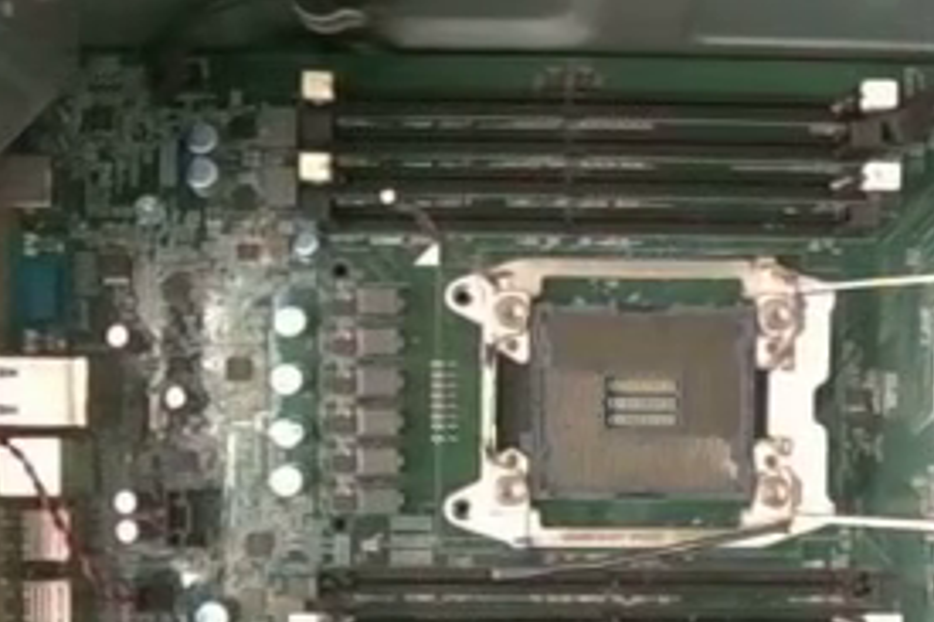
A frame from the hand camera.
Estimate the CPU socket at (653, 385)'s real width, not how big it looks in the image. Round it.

Around 0.09m, I'd say.

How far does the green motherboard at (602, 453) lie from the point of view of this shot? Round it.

Close to 0.35m.

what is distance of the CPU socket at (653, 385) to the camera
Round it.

Maybe 0.35m.

